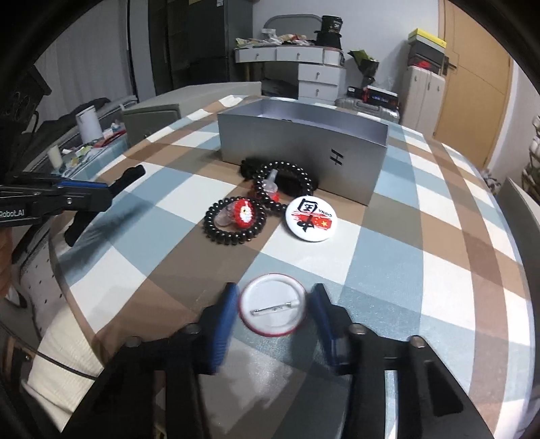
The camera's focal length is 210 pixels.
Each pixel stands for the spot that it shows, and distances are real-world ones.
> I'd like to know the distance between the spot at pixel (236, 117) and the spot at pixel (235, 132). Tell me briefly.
~1.9 cm
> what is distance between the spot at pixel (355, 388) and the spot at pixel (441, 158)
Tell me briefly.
Best guess: 46.7 cm.
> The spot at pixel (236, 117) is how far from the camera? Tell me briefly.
Roughly 19.2 cm.
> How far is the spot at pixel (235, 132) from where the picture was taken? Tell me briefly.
Depth: 20.7 cm.
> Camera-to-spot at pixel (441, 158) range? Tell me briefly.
Around 31.2 cm.
